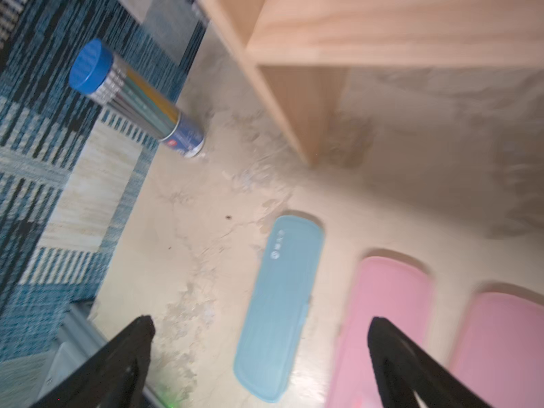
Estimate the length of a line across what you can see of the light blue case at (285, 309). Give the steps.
Actual size ~ 8.0 cm
Endpoints: (250, 300), (305, 315)
Size in the image = sqrt((305 - 250)**2 + (315 - 300)**2) = 57 px
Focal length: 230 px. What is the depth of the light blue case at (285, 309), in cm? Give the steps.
Distance = focal length * actual size / size in the image = 230 * 8.0 / 57 = 32.3 cm
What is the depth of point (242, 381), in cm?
31.4
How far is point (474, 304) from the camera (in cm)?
23.6
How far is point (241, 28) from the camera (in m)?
0.15
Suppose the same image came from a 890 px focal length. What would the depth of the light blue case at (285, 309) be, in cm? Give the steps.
Distance = focal length * actual size / size in the image = 890 * 8.0 / 57 = 124.9 cm
